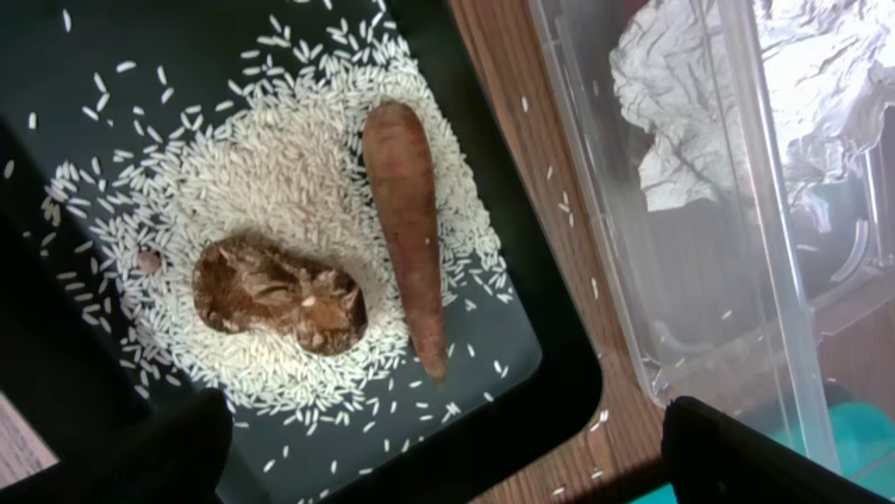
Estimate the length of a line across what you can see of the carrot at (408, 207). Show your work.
Actual size ≈ 11.6 cm
Endpoints: (384, 102), (446, 365)
Apparent size = √((446 - 384)² + (365 - 102)²) = 270 px
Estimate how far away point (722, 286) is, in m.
0.252
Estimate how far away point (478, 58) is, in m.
0.202
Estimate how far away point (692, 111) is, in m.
0.184
